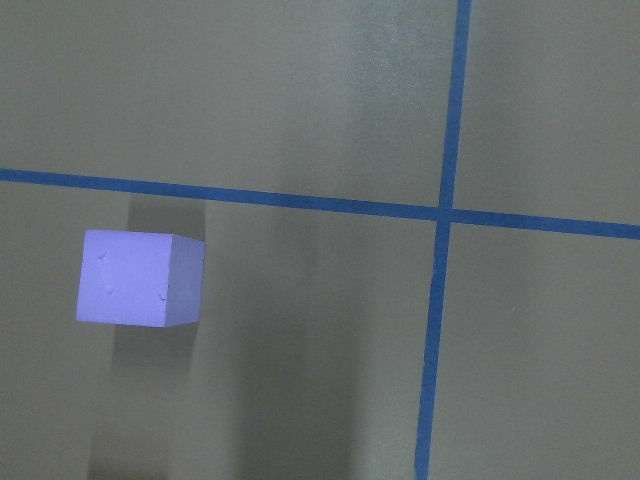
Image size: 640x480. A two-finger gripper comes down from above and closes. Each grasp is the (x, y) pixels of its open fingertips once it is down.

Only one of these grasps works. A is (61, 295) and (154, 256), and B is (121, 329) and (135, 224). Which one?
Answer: B

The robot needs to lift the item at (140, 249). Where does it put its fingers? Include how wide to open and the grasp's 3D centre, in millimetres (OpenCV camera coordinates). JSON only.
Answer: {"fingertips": [[142, 217], [152, 338]], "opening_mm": 88, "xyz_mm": [-124, 28, 332]}

